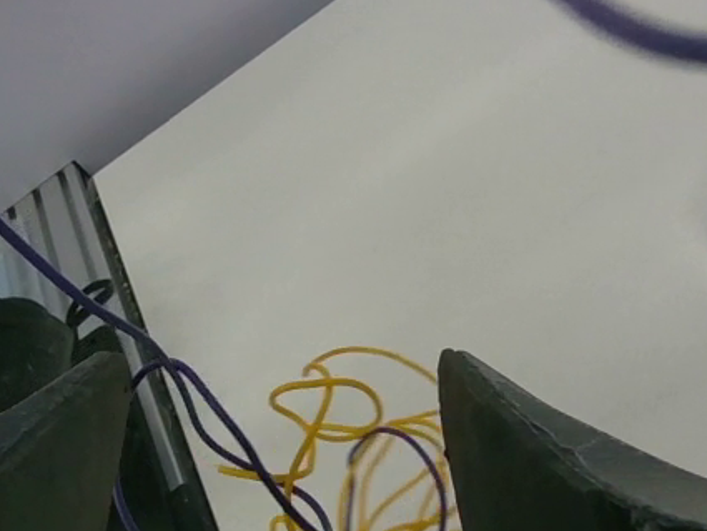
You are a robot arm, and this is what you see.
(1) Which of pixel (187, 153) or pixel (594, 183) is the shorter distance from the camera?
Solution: pixel (594, 183)
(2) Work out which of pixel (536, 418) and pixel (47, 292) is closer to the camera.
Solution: pixel (536, 418)
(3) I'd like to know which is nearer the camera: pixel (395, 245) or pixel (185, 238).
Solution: pixel (395, 245)
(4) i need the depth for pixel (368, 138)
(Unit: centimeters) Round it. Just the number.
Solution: 52
